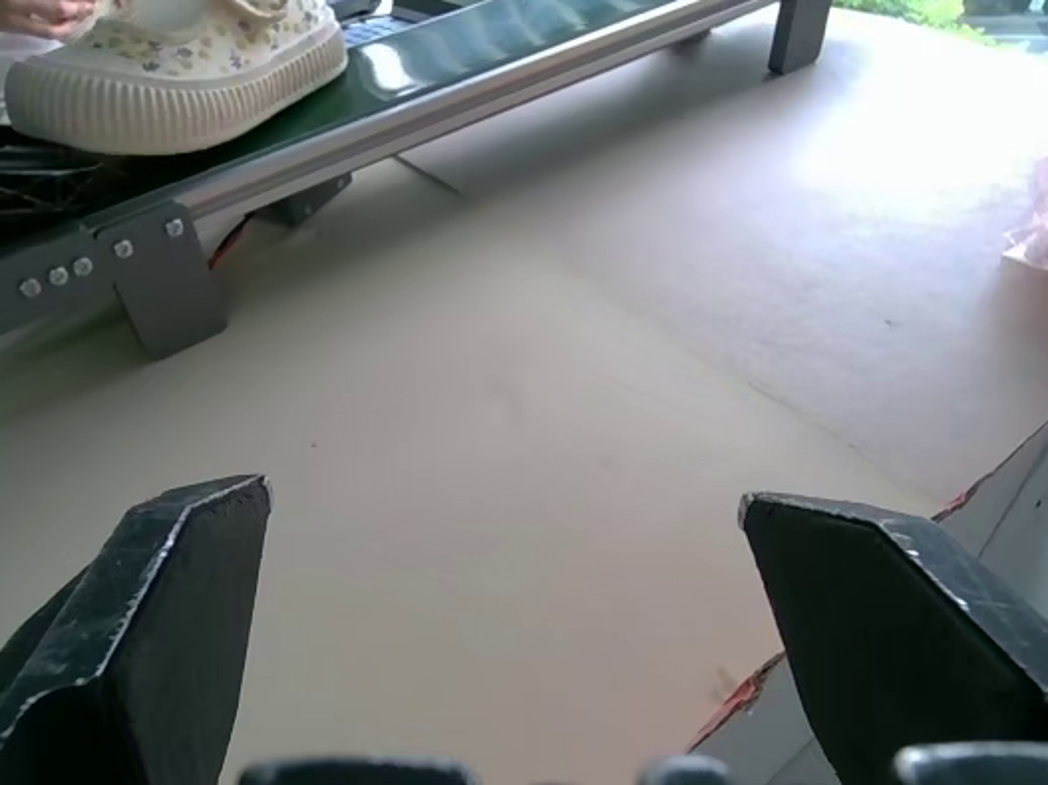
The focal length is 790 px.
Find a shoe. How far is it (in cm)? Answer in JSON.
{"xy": [179, 72], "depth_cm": 30.2}
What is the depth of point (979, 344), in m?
0.293
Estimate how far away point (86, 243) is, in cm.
29.3
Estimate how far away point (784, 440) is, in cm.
26.8
